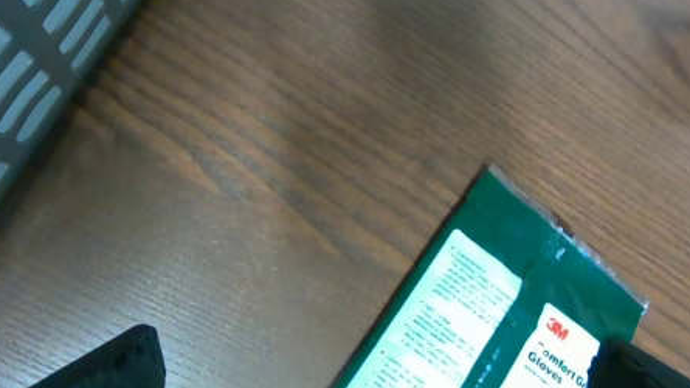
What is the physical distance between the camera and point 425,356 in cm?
26.8

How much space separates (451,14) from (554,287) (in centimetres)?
17.9

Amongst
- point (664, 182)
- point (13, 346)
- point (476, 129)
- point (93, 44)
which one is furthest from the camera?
point (664, 182)

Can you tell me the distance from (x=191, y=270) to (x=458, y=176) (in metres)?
0.158

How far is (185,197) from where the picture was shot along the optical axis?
0.268 metres

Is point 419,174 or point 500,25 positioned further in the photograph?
point 500,25

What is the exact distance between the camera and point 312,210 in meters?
0.280

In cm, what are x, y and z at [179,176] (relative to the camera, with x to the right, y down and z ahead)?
(-8.6, -0.9, 26.9)

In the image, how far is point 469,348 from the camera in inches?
10.70

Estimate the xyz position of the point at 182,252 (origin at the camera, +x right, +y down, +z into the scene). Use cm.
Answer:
(-8.3, 3.0, 26.5)

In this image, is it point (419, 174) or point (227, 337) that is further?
point (419, 174)

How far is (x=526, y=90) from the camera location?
31.5 centimetres

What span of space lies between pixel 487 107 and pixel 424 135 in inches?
1.85

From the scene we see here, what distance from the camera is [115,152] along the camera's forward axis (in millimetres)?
264

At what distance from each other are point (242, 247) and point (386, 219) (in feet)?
0.264

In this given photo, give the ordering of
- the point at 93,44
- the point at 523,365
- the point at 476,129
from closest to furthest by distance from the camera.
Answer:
the point at 93,44 < the point at 523,365 < the point at 476,129

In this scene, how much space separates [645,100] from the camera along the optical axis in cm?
33.2

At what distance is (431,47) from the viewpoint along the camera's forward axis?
30.5 cm

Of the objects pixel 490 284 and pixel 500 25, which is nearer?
pixel 490 284

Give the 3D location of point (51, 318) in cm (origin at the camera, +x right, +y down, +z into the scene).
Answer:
(-13.9, 6.0, 25.1)

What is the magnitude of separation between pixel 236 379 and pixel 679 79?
0.352 meters

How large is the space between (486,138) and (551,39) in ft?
0.284

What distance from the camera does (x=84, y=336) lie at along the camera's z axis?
0.828ft
